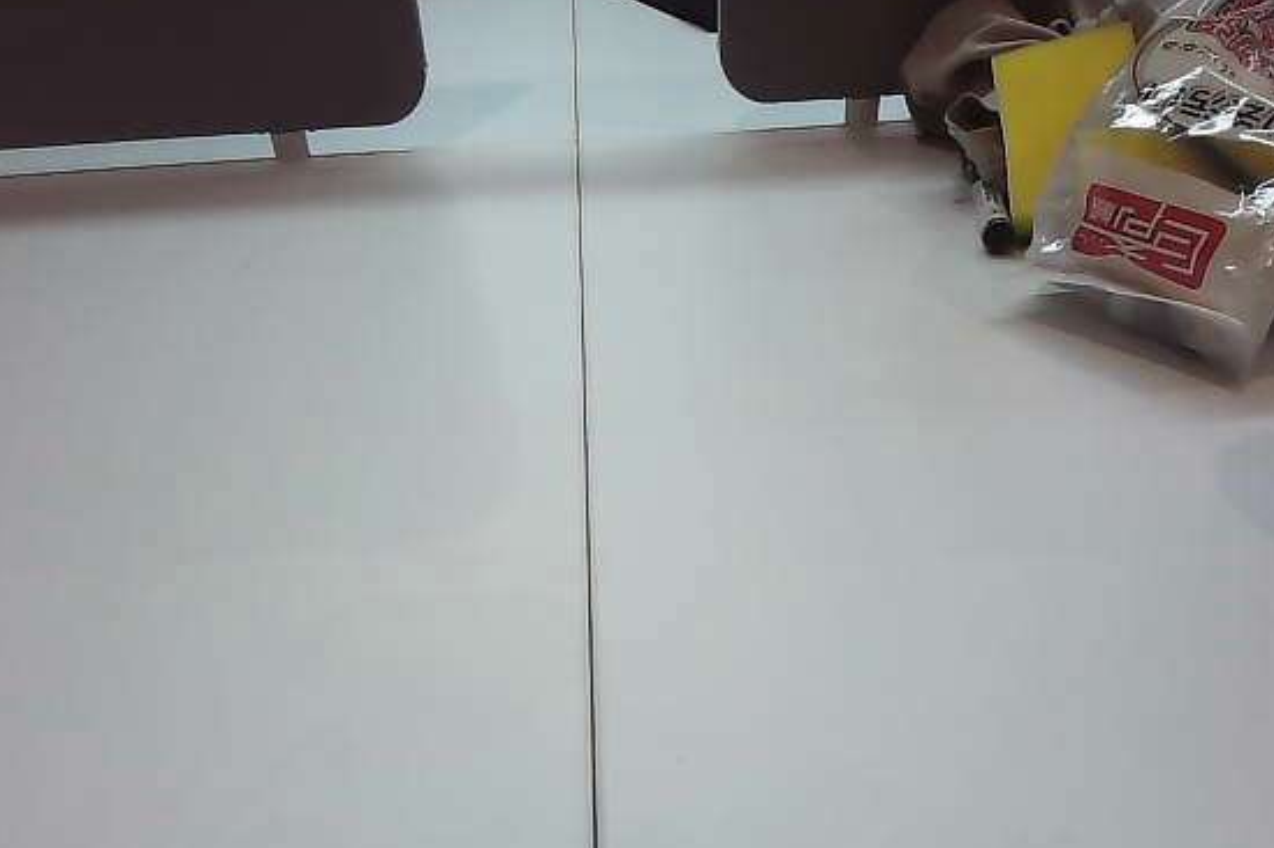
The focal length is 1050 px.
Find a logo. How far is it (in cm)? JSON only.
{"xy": [1159, 237], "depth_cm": 42.2}
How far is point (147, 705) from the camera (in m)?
0.298
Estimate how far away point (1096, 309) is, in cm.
48.2
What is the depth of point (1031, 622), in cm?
30.9
